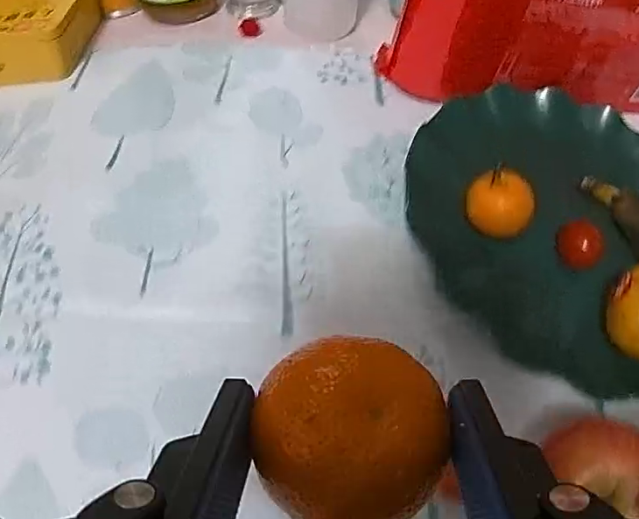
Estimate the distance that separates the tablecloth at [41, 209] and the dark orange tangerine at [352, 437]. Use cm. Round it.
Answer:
I get 28 cm.
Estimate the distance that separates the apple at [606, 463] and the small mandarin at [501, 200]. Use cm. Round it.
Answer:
I get 16 cm.
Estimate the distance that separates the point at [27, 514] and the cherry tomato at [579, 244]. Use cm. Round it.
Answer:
I get 32 cm.
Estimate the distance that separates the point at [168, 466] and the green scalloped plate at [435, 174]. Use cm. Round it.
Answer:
I get 26 cm.
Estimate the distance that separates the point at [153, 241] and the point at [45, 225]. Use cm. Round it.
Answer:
I get 7 cm.
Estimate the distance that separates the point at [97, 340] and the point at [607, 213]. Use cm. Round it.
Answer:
I get 32 cm.
